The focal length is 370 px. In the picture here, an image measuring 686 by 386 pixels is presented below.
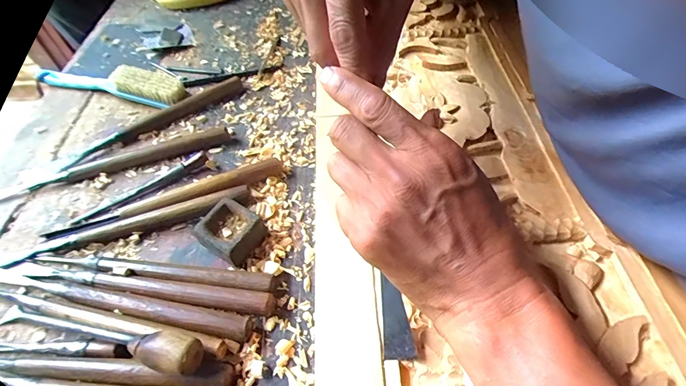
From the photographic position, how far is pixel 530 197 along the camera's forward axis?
296 mm

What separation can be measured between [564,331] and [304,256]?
0.696ft

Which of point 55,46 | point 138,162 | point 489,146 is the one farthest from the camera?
point 55,46

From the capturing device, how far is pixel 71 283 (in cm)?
32.0

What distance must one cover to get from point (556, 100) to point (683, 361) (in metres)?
0.181

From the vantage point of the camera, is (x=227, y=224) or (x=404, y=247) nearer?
(x=404, y=247)

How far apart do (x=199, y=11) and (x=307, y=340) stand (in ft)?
1.901

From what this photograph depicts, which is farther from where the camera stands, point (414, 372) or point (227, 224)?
point (227, 224)

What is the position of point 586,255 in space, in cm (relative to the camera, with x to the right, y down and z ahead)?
(17.5, 4.5, 26.9)

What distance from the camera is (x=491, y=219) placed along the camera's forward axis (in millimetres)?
206

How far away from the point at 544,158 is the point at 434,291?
7.16 inches

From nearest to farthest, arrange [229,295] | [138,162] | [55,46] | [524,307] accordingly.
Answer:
1. [524,307]
2. [229,295]
3. [138,162]
4. [55,46]

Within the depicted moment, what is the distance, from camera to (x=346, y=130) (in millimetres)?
218

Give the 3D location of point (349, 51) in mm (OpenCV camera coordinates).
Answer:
(4, -85, 224)

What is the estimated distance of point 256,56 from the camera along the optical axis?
1.772 ft

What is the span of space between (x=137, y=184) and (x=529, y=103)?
40.6 cm

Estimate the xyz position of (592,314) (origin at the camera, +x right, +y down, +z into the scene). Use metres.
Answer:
(0.159, 0.078, 0.239)

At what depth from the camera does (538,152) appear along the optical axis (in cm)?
32.3

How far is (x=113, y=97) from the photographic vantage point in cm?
47.5

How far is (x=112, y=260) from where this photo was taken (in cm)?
33.0

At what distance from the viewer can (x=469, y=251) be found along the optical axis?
0.201 m

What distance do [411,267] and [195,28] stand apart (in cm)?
57.2

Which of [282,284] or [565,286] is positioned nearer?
[565,286]
